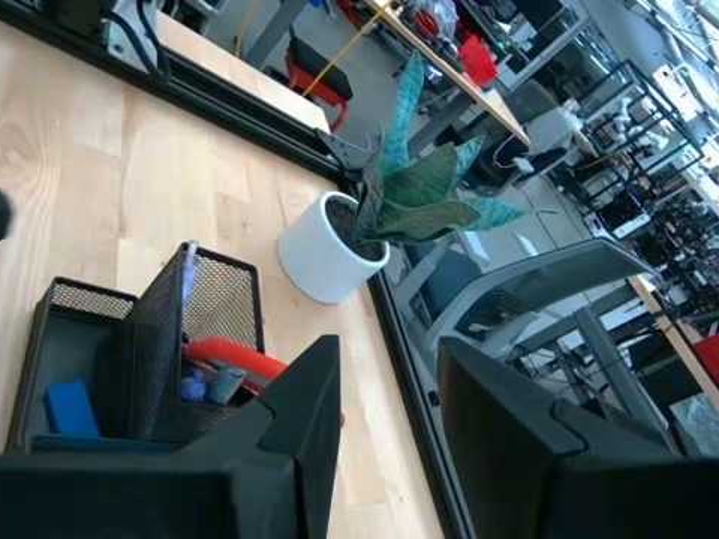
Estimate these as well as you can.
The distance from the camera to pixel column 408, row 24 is 231 centimeters.
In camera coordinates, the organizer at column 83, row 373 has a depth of 29 centimeters.
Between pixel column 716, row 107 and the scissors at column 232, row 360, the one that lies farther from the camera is pixel column 716, row 107.
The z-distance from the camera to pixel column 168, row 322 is 25 centimeters.
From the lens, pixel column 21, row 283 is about 29 centimeters away.
